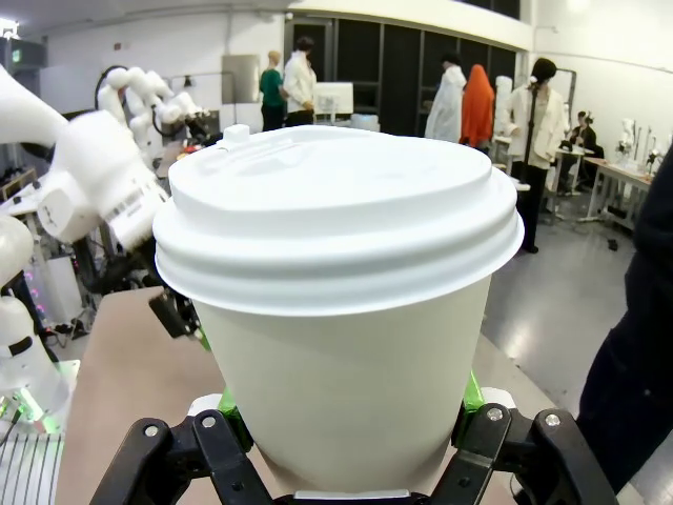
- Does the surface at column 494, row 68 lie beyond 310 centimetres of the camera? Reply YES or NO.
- YES.
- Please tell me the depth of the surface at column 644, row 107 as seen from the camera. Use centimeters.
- The surface at column 644, row 107 sits about 387 centimetres away.
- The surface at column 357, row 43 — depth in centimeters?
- Close to 532 centimetres.
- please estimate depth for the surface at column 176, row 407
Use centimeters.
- 53 centimetres or so.
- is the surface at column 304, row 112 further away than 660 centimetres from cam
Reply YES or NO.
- NO.
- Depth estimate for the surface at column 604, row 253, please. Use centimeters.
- Close to 318 centimetres.
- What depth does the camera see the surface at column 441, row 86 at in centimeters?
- The depth is 309 centimetres.
